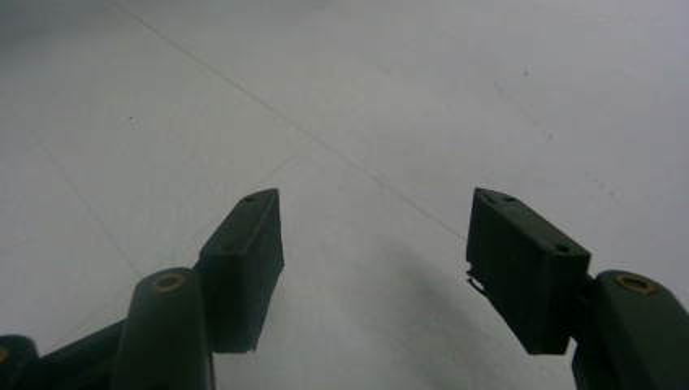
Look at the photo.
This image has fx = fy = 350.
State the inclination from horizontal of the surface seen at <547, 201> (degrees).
0°
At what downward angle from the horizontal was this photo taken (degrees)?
56°
